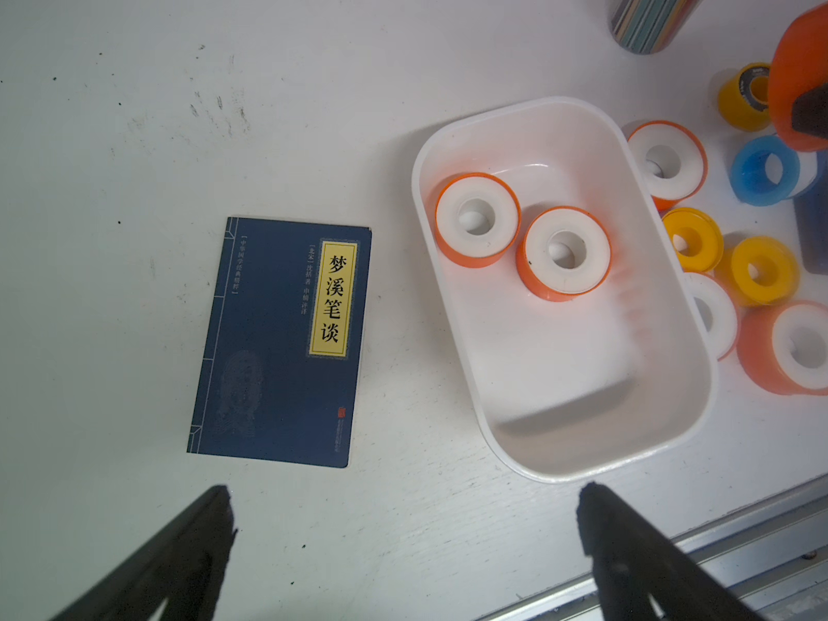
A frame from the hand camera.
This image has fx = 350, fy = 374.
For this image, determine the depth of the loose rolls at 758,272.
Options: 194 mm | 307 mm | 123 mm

307 mm

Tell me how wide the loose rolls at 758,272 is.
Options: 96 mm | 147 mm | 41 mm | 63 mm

63 mm

